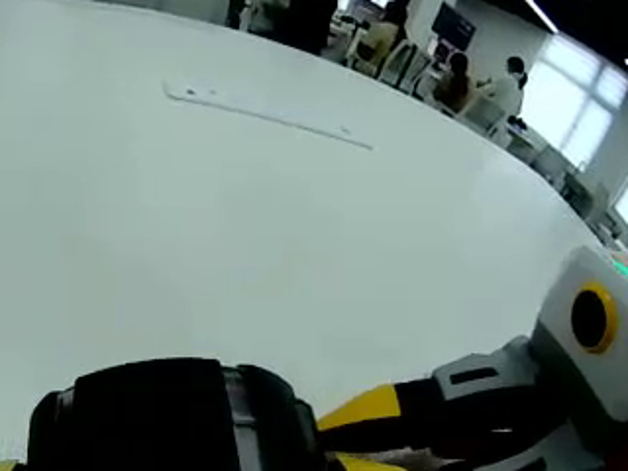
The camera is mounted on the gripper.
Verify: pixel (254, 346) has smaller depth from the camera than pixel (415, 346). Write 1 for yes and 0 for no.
1
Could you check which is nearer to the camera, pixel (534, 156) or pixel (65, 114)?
pixel (65, 114)
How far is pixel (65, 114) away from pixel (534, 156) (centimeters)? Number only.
538
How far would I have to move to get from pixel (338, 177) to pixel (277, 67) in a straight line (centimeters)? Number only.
41
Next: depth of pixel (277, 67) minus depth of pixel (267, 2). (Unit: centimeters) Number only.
-253
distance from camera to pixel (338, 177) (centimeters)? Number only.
45
